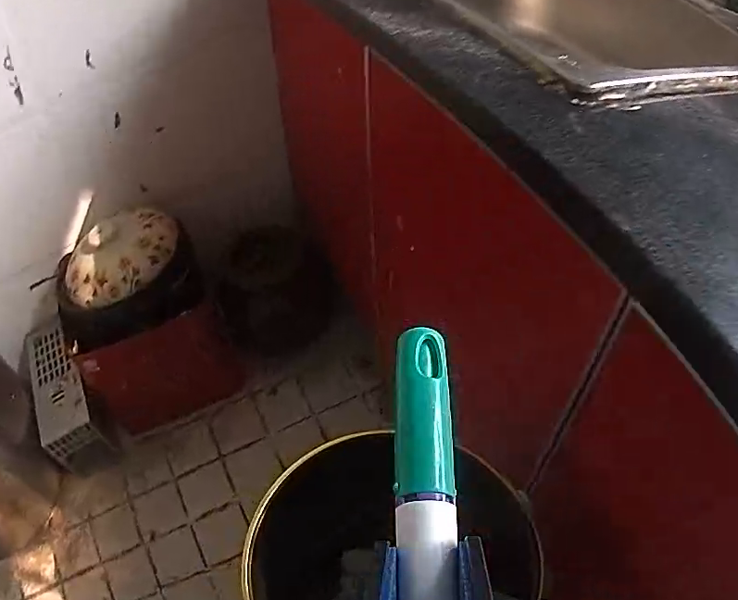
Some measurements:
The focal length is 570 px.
Query: How far from the camera would you say point (55, 460) is? No need to be exact. Reply in plain English.
Result: Point (55, 460) is at a depth of 97 cm.
Query: Answer this for the image: point (433, 159) closer to the camera than point (721, 73)?
Result: Nope
Query: Please determine whether point (675, 454) is closer to the camera than point (416, 443).
Result: Nope
